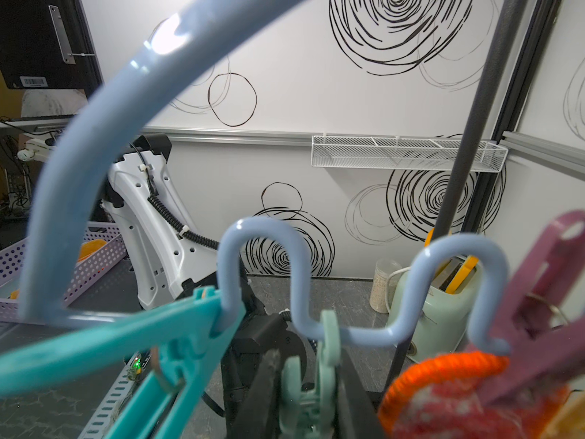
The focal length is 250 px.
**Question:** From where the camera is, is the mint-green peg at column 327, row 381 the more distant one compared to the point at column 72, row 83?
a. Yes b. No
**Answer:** b. No

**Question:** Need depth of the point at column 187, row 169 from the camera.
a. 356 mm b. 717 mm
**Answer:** b. 717 mm

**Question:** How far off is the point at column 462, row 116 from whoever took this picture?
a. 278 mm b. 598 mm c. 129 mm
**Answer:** b. 598 mm

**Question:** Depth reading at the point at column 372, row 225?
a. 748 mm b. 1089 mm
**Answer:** a. 748 mm

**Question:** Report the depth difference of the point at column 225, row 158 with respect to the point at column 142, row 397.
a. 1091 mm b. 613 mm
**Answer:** b. 613 mm

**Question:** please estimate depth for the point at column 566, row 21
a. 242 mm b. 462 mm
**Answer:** b. 462 mm

